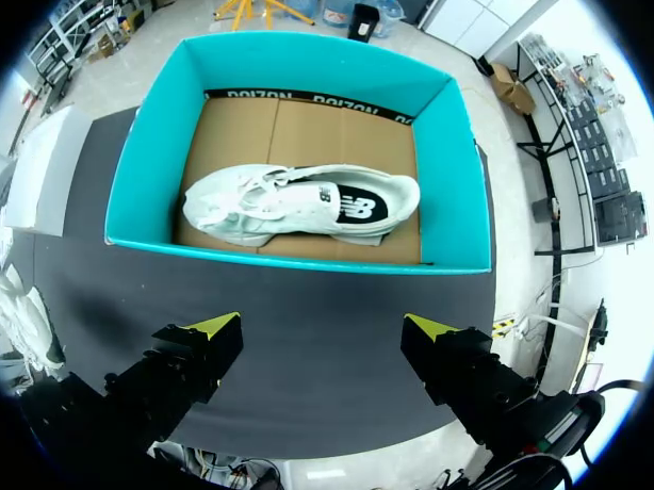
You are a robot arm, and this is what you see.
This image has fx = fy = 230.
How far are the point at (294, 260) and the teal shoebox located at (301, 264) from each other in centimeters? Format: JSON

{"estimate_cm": 0.8}

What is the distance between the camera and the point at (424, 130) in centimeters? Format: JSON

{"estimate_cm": 32.9}

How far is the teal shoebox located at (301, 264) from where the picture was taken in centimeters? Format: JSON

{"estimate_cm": 16.8}

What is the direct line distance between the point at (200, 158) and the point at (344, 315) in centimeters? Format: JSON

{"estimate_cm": 33.5}

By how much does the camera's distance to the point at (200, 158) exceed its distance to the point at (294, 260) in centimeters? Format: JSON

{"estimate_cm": 12.8}

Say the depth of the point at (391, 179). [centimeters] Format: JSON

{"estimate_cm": 25.0}

